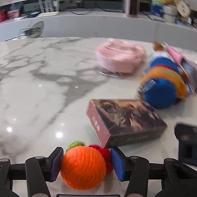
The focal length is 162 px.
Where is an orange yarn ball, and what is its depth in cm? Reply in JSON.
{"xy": [83, 169], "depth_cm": 11.7}
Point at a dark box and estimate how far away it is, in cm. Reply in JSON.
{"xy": [125, 122], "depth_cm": 17.4}
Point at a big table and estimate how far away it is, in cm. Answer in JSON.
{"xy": [17, 80], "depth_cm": 30.8}
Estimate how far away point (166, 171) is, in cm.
8.6
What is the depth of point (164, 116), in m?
0.232
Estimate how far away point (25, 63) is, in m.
0.365
